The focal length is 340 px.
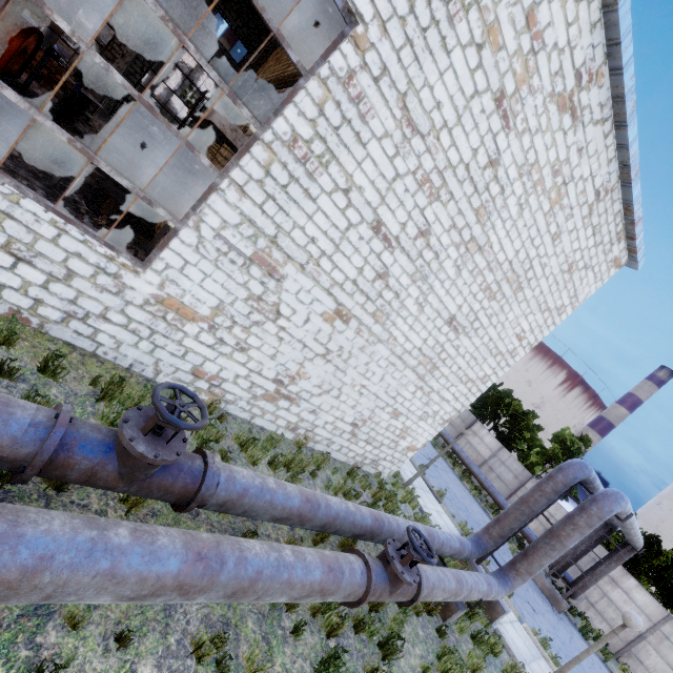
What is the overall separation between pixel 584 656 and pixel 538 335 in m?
8.08

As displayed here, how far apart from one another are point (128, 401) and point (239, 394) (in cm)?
243

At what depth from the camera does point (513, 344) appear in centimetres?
1096

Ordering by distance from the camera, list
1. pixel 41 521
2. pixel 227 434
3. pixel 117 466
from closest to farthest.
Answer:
pixel 41 521, pixel 117 466, pixel 227 434

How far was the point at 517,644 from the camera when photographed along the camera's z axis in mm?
10266

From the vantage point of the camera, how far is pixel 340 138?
18.8ft

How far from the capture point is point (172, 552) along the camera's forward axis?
119 inches

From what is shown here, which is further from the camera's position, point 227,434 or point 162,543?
point 227,434

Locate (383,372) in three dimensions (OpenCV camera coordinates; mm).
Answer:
(1289, 999, 9266)

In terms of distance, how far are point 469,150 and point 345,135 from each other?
274cm

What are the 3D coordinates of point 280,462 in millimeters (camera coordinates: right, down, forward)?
(-1241, 2772, 7422)

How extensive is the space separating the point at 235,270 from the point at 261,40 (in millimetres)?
19803

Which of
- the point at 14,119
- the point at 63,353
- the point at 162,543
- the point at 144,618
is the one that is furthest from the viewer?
the point at 14,119

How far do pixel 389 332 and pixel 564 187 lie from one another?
5528mm

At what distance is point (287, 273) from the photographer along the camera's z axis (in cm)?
666

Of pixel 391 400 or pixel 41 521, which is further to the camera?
pixel 391 400

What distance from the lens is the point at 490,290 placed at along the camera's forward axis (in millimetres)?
9180

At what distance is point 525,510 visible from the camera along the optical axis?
32.3 feet

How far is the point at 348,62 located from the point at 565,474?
1134 cm

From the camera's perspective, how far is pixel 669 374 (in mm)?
69375

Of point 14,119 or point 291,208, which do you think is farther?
point 14,119

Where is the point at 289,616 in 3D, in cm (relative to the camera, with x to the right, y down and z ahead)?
(-70, 416, 500)

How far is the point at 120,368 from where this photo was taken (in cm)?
629
